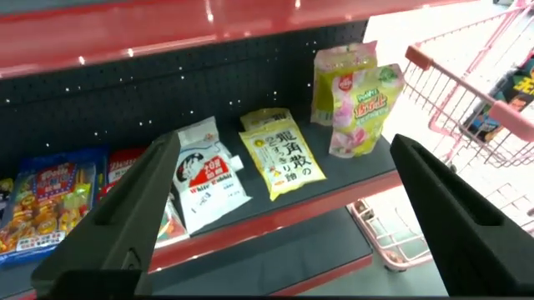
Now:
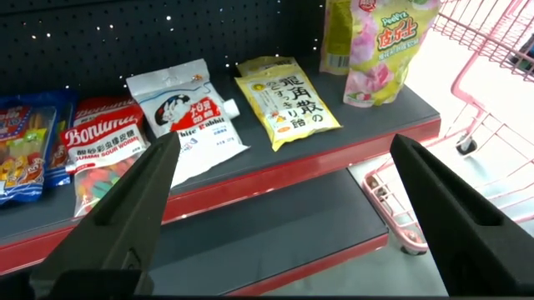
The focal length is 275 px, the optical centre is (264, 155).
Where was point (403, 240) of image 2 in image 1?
[385, 260]
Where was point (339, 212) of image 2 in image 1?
[329, 235]
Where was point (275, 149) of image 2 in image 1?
[272, 199]
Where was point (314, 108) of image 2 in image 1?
[304, 162]
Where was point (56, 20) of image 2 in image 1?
[97, 97]
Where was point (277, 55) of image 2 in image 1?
[274, 106]
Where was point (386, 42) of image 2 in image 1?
[362, 112]
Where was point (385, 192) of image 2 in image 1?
[371, 215]
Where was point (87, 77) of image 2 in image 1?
[117, 134]
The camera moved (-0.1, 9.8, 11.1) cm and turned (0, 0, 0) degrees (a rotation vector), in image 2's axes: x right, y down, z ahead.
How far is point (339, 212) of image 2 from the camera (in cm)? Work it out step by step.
In image 1: (329, 235)
Lens distortion: small
Without the rotation = (329, 235) rotated by (0, 0, 0) degrees = (329, 235)
Shift in y = 235 − 212 = 23 px
Pixels from centre = 235 − 155 = 80 px
Depth = (focal length × move down − pixels from centre × move ahead) ÷ shift = (275 × 9.8 − 80 × 11.1) ÷ 23 = (2695 − 888) ÷ 23 = 1807 ÷ 23 = 78.6 cm
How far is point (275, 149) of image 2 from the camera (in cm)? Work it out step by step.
In image 1: (272, 199)
Lens distortion: small
Without the rotation = (272, 199) rotated by (0, 0, 0) degrees = (272, 199)
Shift in y = 199 − 149 = 50 px
Pixels from centre = 199 − 155 = 44 px
Depth = (focal length × move down − pixels from centre × move ahead) ÷ shift = (275 × 9.8 − 44 × 11.1) ÷ 50 = (2695 − 488.4) ÷ 50 = 2206.6 ÷ 50 = 44.1 cm
